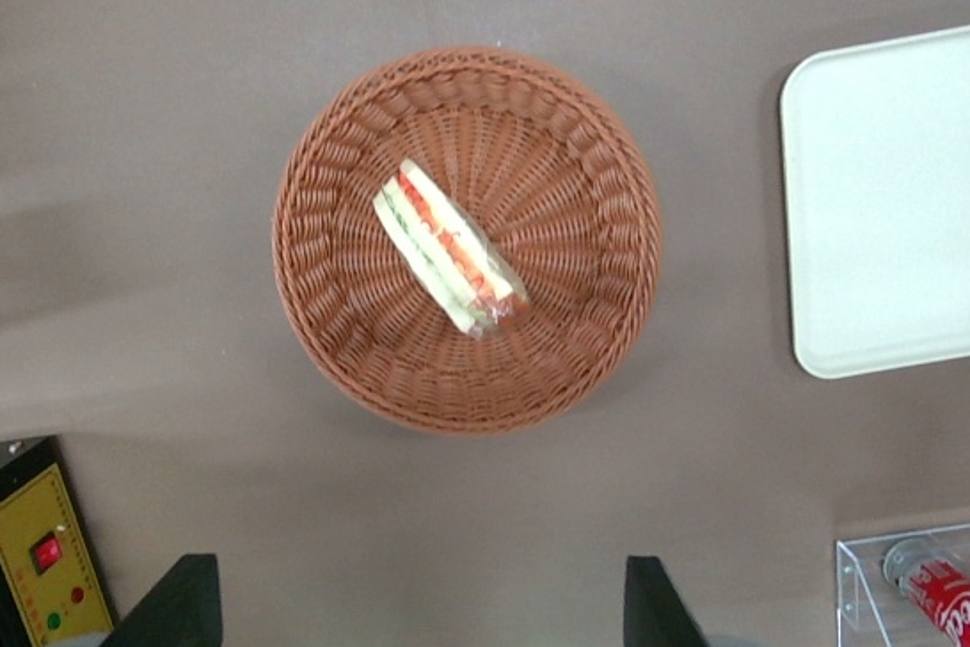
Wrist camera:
**Question:** Ignore everything else; how wide is the sandwich?
[A] 8.2 cm
[B] 3.5 cm
[C] 5.4 cm
[D] 12.5 cm
**Answer:** C

**Question:** The round reddish-brown wicker basket or the sandwich, which one's closer?
[A] the round reddish-brown wicker basket
[B] the sandwich
**Answer:** B

**Question:** 40 cm: is the round reddish-brown wicker basket wider than that?
[A] Yes
[B] No
**Answer:** B

